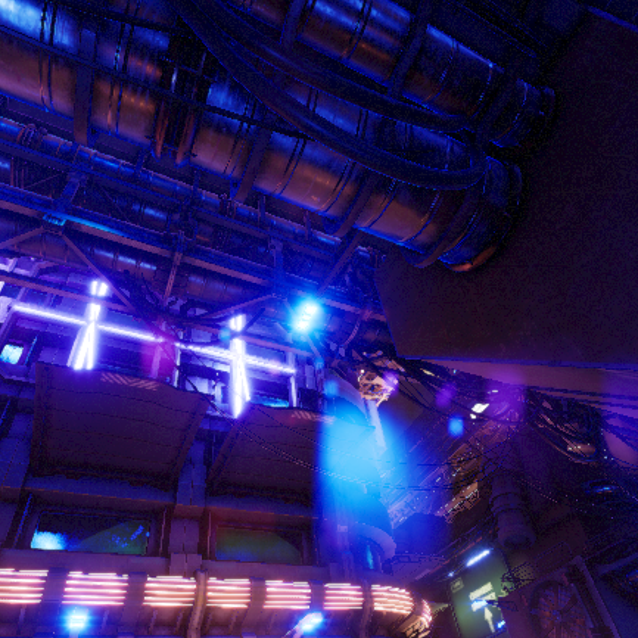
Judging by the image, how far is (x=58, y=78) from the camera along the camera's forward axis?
556 cm

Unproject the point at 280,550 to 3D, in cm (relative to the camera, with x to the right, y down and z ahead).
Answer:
(-128, 777, 1494)

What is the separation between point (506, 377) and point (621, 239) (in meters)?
4.23

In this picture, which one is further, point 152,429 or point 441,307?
point 152,429

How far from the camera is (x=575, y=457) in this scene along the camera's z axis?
1394 cm

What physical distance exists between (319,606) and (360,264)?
1021cm

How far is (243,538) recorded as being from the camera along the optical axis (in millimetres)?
14731

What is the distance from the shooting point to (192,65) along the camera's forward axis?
5.74 meters

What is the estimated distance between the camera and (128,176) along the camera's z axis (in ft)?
43.0

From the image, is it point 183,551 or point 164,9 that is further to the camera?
point 183,551

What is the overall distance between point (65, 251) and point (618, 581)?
30.4 meters

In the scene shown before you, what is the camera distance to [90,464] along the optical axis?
530 inches

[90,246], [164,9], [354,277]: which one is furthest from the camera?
[354,277]

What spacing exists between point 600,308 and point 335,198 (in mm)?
3679

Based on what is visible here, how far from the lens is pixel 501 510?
34.1m

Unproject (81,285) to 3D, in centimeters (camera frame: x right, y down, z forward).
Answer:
(-939, -122, 1909)

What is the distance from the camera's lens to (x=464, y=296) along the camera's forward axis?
315 inches

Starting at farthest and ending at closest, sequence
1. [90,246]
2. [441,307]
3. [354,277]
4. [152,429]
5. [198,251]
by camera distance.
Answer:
[354,277] > [152,429] > [198,251] > [90,246] > [441,307]

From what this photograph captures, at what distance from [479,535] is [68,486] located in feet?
121

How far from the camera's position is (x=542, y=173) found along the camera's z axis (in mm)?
7162

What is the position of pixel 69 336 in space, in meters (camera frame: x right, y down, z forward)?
(-8.84, 0.73, 16.89)

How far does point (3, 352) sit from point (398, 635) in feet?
53.8
